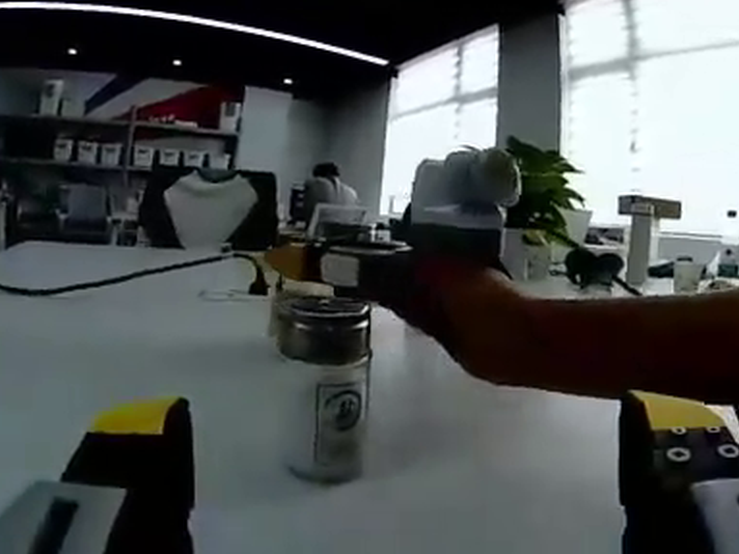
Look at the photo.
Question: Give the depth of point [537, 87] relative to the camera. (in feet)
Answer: 8.4 feet

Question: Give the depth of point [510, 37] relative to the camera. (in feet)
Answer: 9.0 feet

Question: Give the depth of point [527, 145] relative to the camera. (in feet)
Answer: 3.1 feet

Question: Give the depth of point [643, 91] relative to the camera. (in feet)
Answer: 6.2 feet

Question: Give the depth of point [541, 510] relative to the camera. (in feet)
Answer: 0.5 feet

